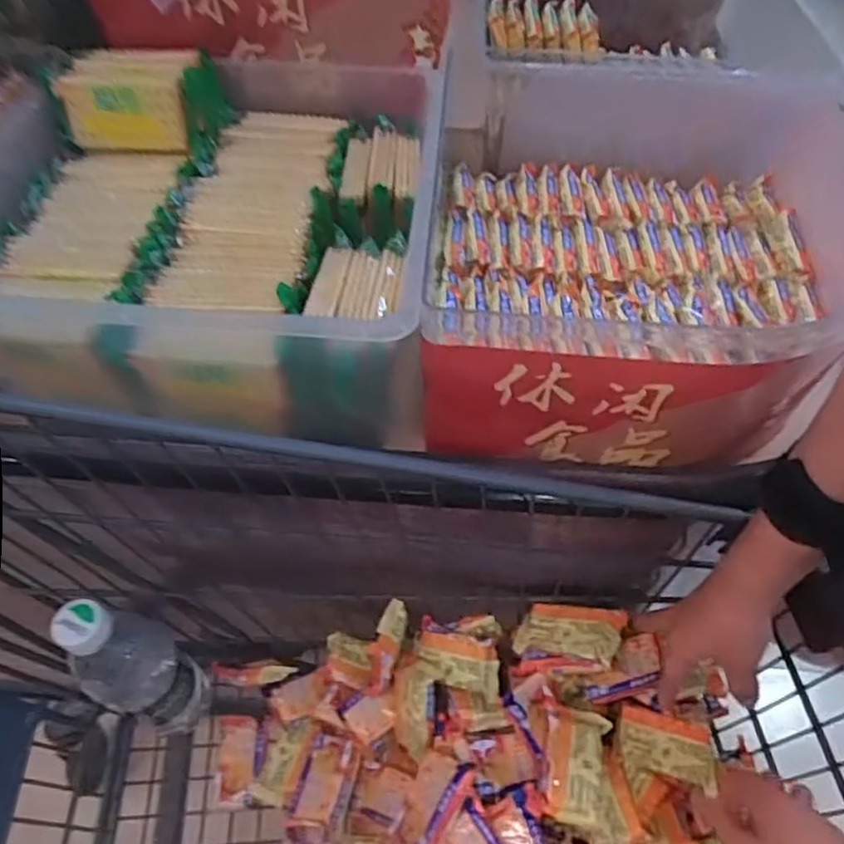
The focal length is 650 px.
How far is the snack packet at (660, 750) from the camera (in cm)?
50.3
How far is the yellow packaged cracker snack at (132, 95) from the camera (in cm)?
48.2
